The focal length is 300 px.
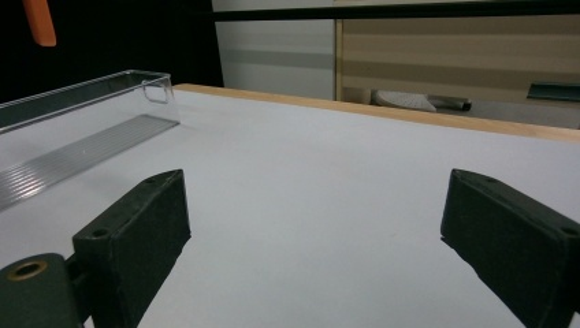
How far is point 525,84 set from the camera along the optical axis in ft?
3.85

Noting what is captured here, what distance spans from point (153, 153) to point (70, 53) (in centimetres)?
111.4

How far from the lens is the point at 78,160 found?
342 mm

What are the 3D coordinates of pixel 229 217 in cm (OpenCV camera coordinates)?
(-5.2, 4.7, 25.8)

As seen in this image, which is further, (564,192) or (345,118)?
(345,118)

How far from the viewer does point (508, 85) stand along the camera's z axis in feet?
3.96

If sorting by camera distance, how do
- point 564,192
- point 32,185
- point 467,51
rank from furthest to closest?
point 467,51 → point 32,185 → point 564,192

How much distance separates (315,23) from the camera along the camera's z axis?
144.2 cm

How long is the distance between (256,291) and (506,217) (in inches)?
6.24

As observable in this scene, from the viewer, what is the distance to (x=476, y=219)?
0.279ft

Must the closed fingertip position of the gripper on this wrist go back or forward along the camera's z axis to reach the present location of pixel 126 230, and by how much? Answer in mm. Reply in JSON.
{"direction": "back", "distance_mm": 47}

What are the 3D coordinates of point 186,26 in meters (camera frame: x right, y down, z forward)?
(-0.507, -0.677, 1.460)

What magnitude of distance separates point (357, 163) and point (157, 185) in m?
0.26

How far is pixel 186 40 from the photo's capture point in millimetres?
1480

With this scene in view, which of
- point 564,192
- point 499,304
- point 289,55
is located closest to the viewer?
point 499,304

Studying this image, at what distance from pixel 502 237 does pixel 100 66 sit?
151.2 centimetres

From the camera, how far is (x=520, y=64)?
1.15 m

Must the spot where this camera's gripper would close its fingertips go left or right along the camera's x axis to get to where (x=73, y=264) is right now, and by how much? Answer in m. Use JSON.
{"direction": "left", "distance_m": 0.054}

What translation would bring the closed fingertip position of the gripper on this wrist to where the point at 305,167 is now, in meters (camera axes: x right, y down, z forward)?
(0.009, -0.003, 0.209)

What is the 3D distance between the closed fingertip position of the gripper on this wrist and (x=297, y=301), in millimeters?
110

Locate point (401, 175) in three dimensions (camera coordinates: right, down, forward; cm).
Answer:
(11.1, 1.2, 29.6)

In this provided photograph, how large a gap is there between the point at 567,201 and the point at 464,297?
0.485ft

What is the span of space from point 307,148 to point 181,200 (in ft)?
0.89

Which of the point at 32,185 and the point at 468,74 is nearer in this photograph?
the point at 32,185

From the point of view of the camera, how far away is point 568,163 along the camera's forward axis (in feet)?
0.95

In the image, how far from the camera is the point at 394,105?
191.4 centimetres

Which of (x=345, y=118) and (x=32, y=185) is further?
(x=345, y=118)
